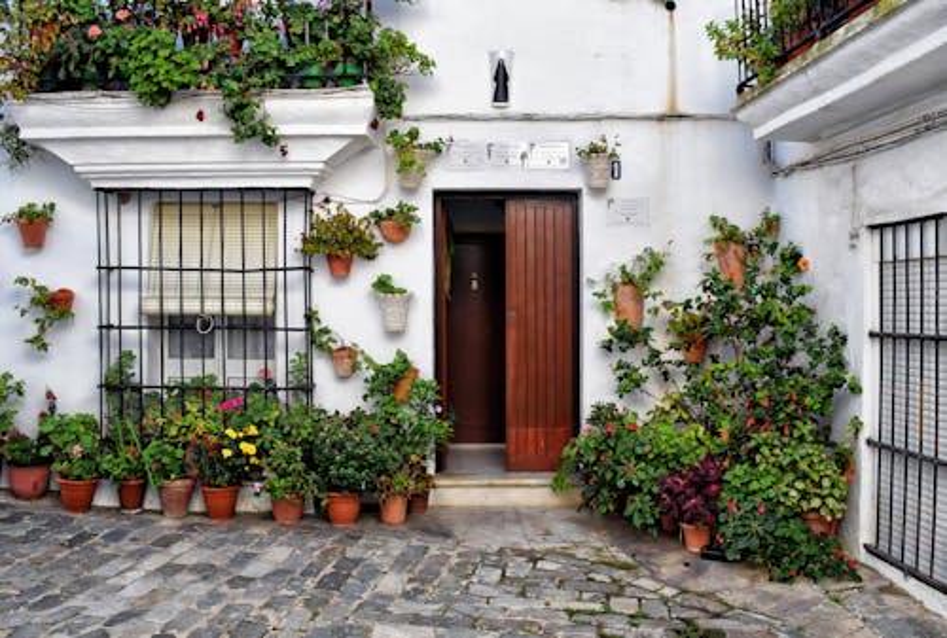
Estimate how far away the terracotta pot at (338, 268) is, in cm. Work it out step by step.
Endpoints: (326, 260), (353, 260)
True size ≈ 22.5 cm
Size in pixels = 353 - 326 = 27 px
Focal length ≈ 790 px
Depth = focal length · true size / size in pixels = 790 · 22.5 / 27 = 658.3 cm
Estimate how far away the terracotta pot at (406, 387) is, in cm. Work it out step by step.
Endpoints: (415, 367), (397, 401)
True size ≈ 32.4 cm
Size in pixels = √((415 - 397)² + (401 - 367)²) = 38 px
Depth = focal length · true size / size in pixels = 790 · 32.4 / 38 = 673.6 cm
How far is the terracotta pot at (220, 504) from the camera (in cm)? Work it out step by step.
Endpoints: (200, 491), (239, 491)
True size ≈ 30.0 cm
Size in pixels = 239 - 200 = 39 px
Depth = focal length · true size / size in pixels = 790 · 30.0 / 39 = 607.7 cm
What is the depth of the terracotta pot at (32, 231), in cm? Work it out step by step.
Endpoints: (16, 225), (49, 225)
True size ≈ 28.1 cm
Size in pixels = 49 - 16 = 33 px
Depth = focal length · true size / size in pixels = 790 · 28.1 / 33 = 672.7 cm
